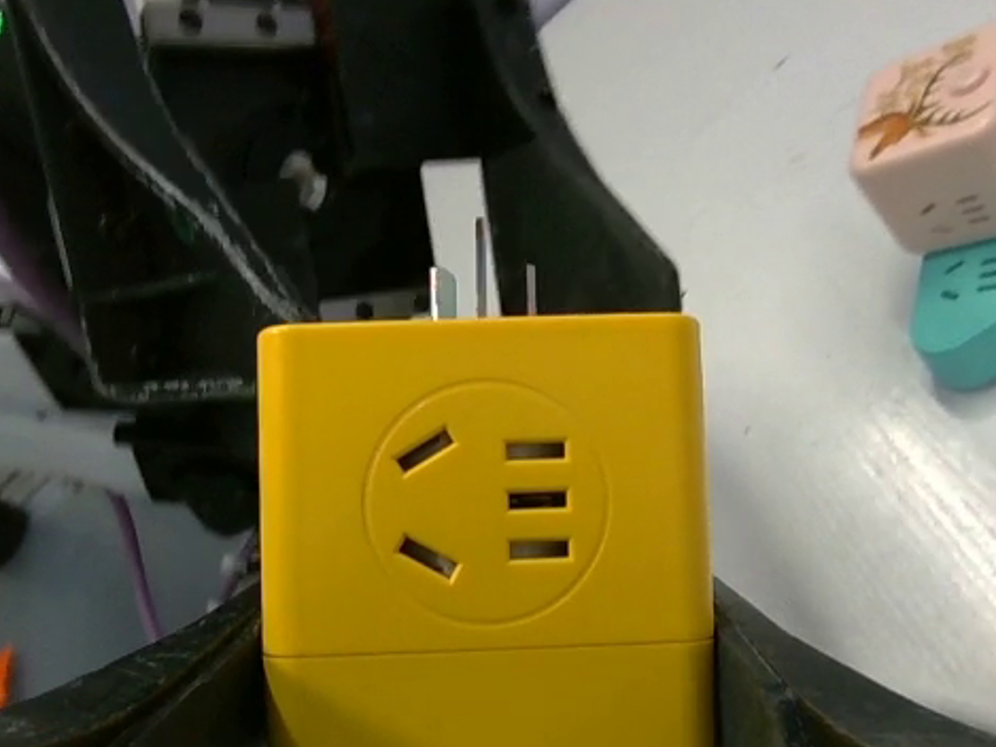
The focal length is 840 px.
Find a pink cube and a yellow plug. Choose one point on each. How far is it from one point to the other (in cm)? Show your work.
Pink cube: pixel (956, 143), depth: about 29.2 cm
Yellow plug: pixel (489, 571), depth: about 10.5 cm
Gap in the image plane: about 20.3 cm
Depth gap = 29.2 - 10.5 = 18.7 cm
Distance = sqrt(gap in the image plane^2 + depth gap^2) = sqrt(20.3^2 + 18.7^2) = 27.6 cm
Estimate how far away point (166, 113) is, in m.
0.18
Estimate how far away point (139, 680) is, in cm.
8.9
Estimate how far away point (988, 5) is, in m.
0.42
